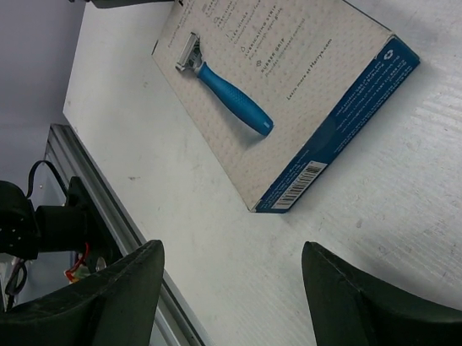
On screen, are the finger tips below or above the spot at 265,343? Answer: above
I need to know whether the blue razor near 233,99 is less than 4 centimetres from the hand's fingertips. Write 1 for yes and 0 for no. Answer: 0
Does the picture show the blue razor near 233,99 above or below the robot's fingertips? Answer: above
